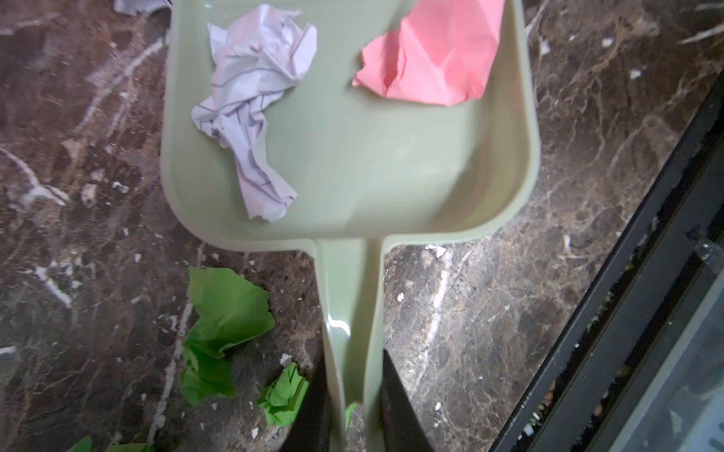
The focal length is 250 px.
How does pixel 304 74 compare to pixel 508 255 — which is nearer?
pixel 304 74

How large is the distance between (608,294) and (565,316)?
30 millimetres

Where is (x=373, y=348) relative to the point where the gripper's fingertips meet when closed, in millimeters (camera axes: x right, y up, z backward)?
(6, 16, 20)

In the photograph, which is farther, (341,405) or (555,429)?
(555,429)

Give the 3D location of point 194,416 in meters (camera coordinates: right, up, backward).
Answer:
(-0.116, -0.133, -0.182)

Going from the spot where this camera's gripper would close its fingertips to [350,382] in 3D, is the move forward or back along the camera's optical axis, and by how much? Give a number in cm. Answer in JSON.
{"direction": "back", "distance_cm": 1.9}

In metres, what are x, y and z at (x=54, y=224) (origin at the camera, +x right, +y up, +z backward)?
(-0.229, -0.005, -0.193)

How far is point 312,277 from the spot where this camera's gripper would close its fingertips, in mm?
90

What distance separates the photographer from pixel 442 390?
0.171 m

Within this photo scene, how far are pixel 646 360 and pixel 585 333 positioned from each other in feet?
0.129

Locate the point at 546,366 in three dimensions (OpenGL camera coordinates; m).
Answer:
(0.127, -0.092, -0.168)

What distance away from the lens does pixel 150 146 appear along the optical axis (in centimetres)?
18.9

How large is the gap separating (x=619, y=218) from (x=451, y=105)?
15.1 centimetres

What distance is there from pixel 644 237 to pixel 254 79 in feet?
0.810

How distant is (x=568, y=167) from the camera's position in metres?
0.169

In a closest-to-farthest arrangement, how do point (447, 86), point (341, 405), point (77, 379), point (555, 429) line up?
point (341, 405), point (447, 86), point (555, 429), point (77, 379)

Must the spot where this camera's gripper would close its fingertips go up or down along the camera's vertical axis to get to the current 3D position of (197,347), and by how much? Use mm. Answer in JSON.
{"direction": "down", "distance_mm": 22}

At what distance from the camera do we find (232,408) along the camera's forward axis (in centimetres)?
18.1

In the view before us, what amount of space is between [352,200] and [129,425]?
234 mm

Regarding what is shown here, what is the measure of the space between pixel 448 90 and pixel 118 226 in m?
0.237

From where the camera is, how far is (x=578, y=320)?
0.545 ft

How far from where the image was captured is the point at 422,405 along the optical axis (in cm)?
17.2

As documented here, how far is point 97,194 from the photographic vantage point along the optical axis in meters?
0.191

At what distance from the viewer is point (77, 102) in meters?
0.194

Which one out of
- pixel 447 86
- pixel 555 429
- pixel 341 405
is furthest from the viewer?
pixel 555 429

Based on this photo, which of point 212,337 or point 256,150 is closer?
point 256,150

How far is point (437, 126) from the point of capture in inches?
4.30
